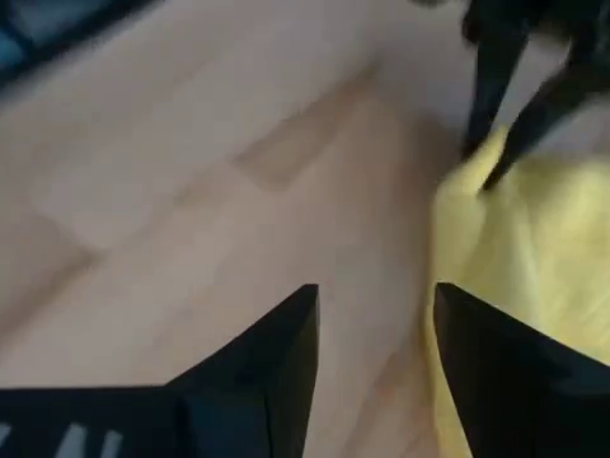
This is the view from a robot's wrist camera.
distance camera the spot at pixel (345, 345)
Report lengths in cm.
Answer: The camera is 16.6 centimetres from the spot at pixel (345, 345).
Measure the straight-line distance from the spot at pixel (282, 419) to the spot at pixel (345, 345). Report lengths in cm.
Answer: Around 10.3 centimetres.
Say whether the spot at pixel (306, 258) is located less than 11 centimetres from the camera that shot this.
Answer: No
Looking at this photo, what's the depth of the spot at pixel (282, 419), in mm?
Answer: Somewhere near 66 millimetres.
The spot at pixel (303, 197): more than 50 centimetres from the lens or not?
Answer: No
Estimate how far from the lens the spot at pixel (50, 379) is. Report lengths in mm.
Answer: 156 millimetres.
